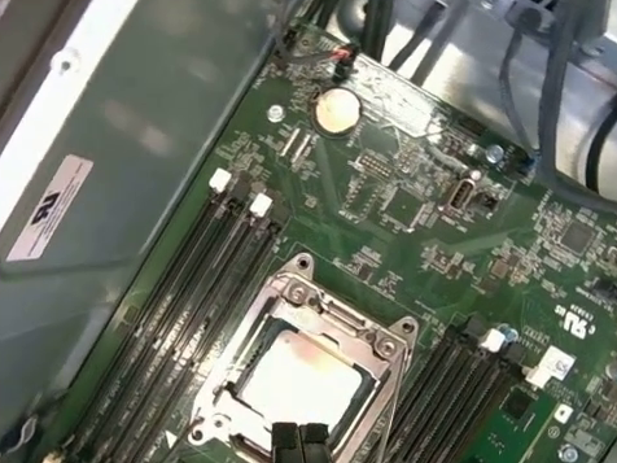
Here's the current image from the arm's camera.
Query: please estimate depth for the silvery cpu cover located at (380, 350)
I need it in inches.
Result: The silvery cpu cover located at (380, 350) sits about 9.0 in away.
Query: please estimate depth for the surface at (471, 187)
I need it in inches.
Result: The surface at (471, 187) sits about 9.0 in away.
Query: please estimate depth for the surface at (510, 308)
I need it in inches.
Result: The surface at (510, 308) sits about 9.4 in away.
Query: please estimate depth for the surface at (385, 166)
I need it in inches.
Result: The surface at (385, 166) sits about 9.4 in away.
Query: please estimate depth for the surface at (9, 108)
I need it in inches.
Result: The surface at (9, 108) sits about 3.4 in away.
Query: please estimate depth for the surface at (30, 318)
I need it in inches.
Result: The surface at (30, 318) sits about 5.9 in away.
